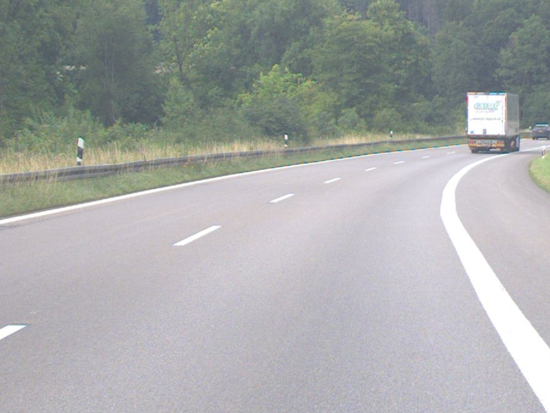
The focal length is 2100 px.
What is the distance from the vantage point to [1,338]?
614 inches

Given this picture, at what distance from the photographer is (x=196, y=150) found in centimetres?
7143

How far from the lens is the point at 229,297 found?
19502 millimetres

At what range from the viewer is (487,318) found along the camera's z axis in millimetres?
17712

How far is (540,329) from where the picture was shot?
1673 centimetres

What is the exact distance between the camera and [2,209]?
121 feet
